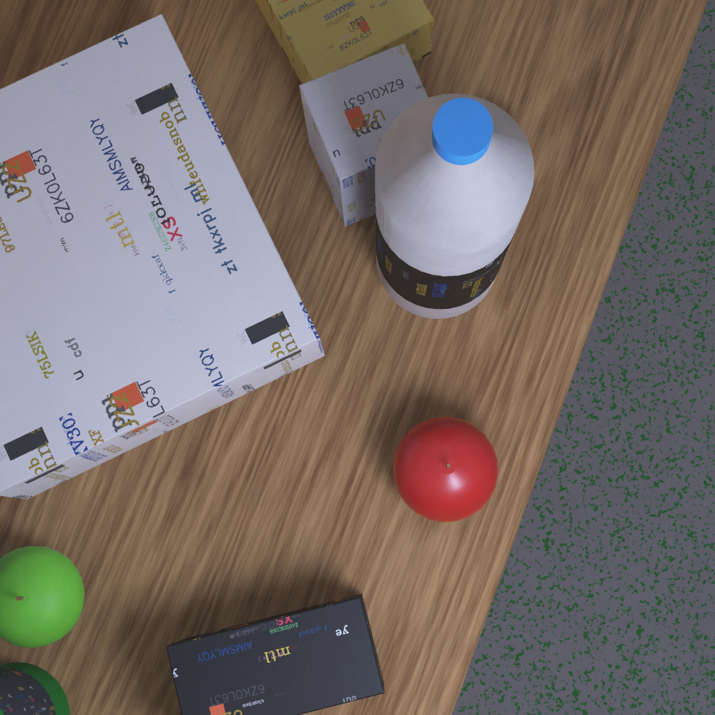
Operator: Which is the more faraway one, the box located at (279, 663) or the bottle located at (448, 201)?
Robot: the box
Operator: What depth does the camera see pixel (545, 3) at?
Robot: 101.5 cm
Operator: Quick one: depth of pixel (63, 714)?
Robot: 93.3 cm
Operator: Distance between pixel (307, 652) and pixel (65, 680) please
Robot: 18.7 cm
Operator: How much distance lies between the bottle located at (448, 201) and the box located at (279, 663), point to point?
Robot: 33.5 cm
